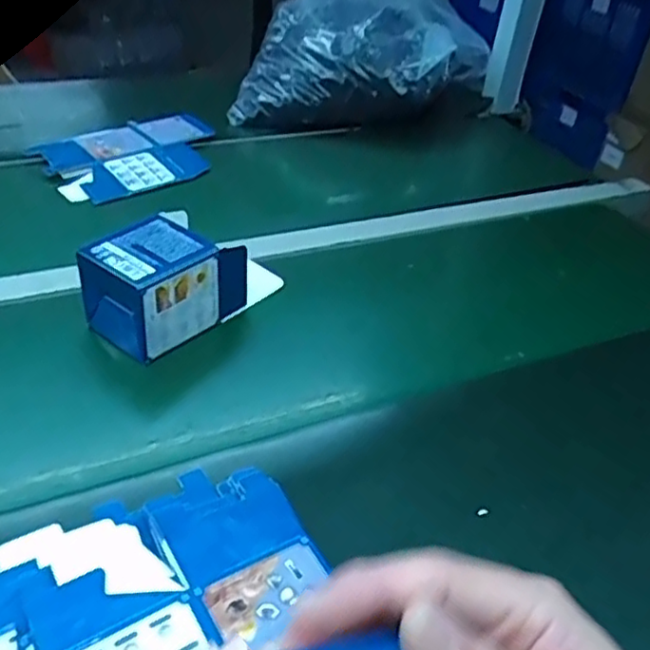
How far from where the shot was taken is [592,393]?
79.1cm

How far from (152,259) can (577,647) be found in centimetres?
44.4

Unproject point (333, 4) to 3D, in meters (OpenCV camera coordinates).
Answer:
(0.012, -0.464, 0.972)

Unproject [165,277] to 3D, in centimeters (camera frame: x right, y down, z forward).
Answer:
(-12.9, -3.8, 54.2)

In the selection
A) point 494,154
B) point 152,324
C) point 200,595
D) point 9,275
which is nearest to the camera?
point 200,595

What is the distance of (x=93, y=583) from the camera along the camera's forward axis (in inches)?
14.82

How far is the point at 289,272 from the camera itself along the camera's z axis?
0.70m

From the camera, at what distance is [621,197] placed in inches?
36.22

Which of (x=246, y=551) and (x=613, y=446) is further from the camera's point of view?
(x=613, y=446)

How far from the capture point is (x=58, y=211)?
0.75 metres

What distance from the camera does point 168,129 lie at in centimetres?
89.0

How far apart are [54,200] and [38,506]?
0.43 meters

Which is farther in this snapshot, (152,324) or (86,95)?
(86,95)

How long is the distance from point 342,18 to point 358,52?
0.225ft

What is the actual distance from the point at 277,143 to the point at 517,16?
0.41 metres

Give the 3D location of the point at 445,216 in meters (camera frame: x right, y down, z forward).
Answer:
(0.150, -0.136, 0.839)

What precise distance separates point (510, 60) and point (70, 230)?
2.343 feet

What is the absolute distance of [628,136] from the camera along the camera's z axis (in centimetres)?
211.3

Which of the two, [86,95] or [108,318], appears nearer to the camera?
[108,318]

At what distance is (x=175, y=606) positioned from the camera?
0.37m

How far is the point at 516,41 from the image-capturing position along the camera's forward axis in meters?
1.03

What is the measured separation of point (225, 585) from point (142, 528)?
0.08 m

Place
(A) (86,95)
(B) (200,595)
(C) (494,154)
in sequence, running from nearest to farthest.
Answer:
(B) (200,595)
(A) (86,95)
(C) (494,154)
